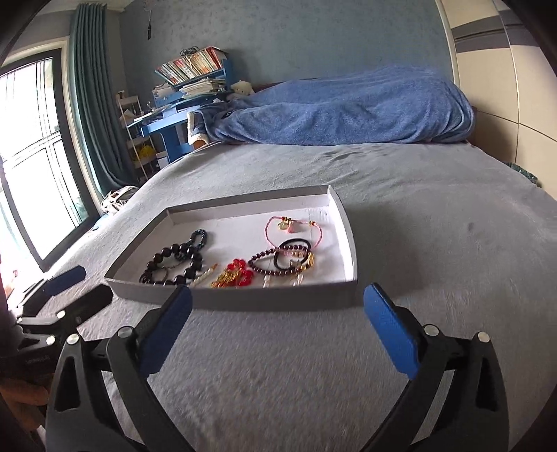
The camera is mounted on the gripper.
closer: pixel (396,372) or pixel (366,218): pixel (396,372)
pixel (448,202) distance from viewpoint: 286 millimetres
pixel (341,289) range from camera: 160 millimetres
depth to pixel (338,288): 159 millimetres
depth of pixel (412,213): 282 millimetres
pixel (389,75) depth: 785 millimetres
